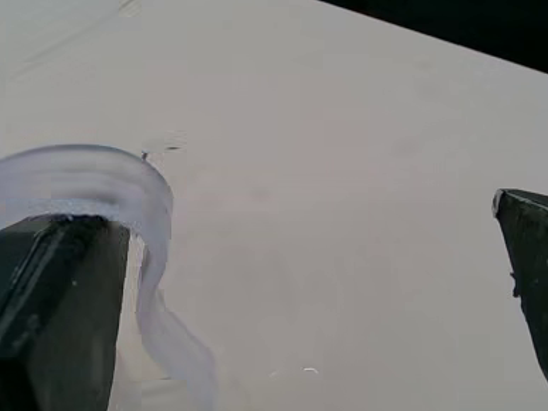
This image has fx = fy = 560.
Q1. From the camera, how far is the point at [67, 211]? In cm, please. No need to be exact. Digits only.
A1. 8

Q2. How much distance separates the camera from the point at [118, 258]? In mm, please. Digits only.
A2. 87

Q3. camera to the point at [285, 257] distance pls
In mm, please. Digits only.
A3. 187

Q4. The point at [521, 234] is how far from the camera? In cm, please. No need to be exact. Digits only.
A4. 9

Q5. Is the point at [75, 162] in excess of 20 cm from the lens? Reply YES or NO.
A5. NO

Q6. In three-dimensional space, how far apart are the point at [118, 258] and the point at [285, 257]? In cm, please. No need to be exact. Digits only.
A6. 10

